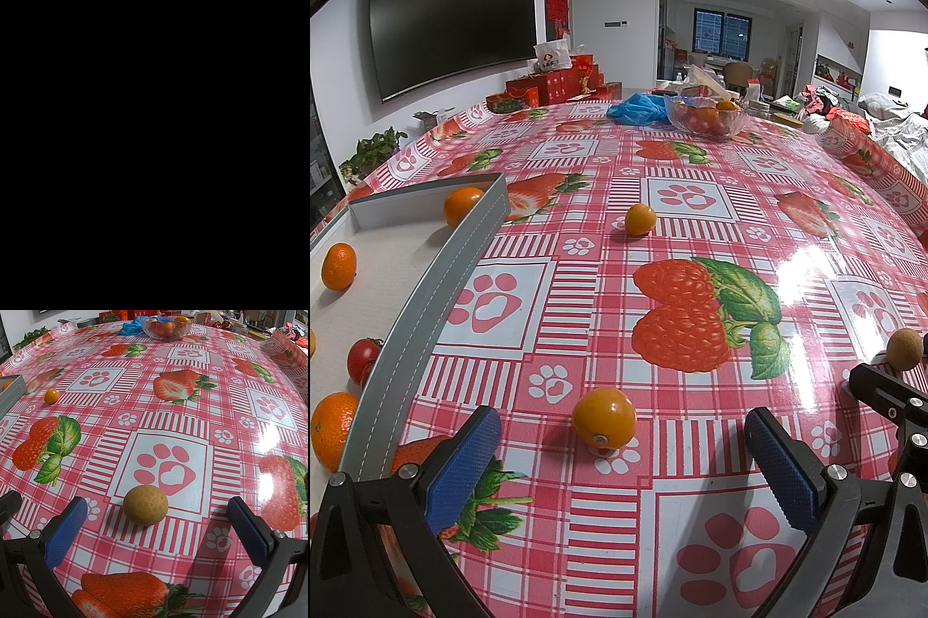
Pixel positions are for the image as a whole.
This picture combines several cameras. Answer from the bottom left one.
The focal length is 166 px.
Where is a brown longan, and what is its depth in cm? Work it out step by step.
Location: (145, 505)
Opposite edges: (139, 485), (152, 525)
Size in the image = √((152 - 139)² + (525 - 485)²) = 42 px
Real size ≈ 2.5 cm
Distance = focal length × real size / size in the image = 166 × 2.5 / 42 = 9.9 cm
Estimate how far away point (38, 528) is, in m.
0.098
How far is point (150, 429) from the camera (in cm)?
15.5
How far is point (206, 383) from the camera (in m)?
0.206
